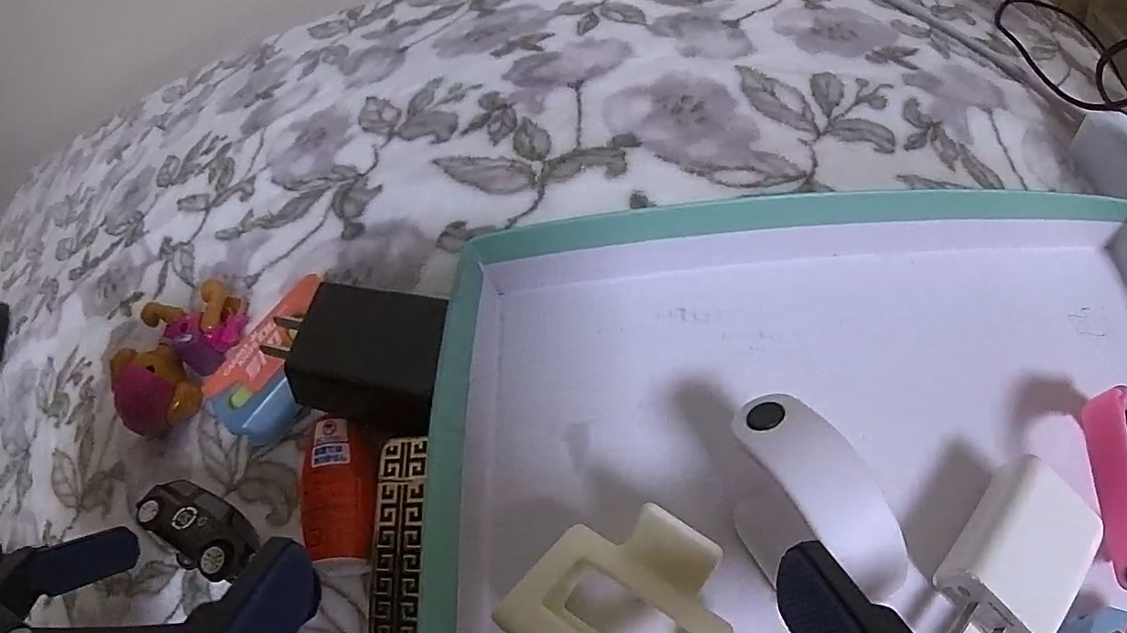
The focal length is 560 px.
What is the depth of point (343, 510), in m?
0.17
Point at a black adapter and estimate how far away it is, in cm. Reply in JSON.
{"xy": [363, 350], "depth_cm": 16.5}
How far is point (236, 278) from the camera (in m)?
0.25
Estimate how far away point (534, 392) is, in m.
0.18
